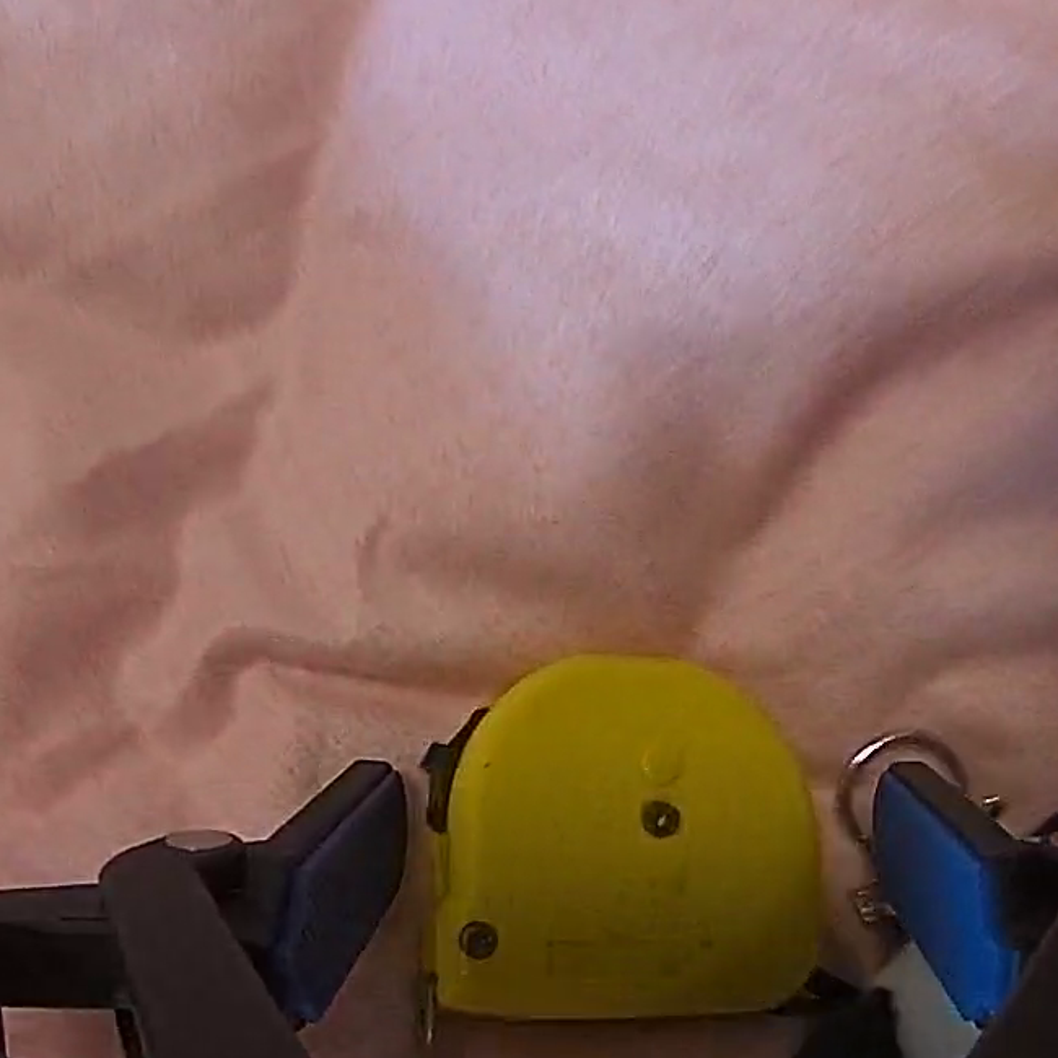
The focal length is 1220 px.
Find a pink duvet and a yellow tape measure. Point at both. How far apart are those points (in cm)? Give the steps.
Pink duvet: at (178, 101), depth ≈ 16.7 cm
Yellow tape measure: at (630, 856), depth ≈ 13.9 cm
Offset across the image ≈ 12.3 cm
Depth offset = 16.7 - 13.9 = 2.8 cm
Total distance = √(offset across the image² + depth offset²) = √(12.3² + 2.8²) = 12.6 cm
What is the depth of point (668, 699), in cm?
14.5
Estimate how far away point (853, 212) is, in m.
0.161
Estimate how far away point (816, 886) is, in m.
0.144
